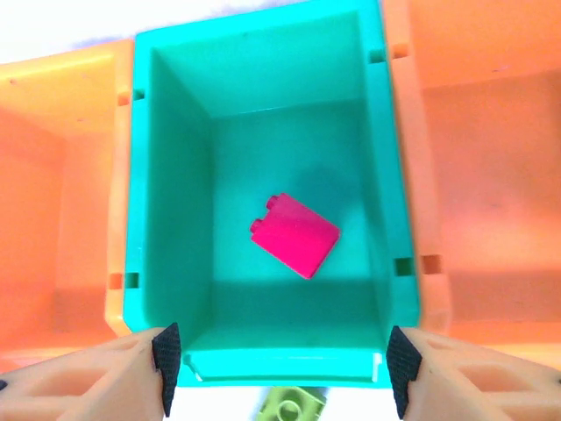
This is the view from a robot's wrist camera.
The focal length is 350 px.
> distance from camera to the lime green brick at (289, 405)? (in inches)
7.6 in
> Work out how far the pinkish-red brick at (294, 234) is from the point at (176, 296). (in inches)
2.7 in
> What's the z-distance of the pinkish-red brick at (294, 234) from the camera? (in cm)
17.8 cm
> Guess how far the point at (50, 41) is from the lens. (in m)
0.291 m
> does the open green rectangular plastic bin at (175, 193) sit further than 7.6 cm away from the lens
Yes
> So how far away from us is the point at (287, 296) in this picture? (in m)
0.211 m
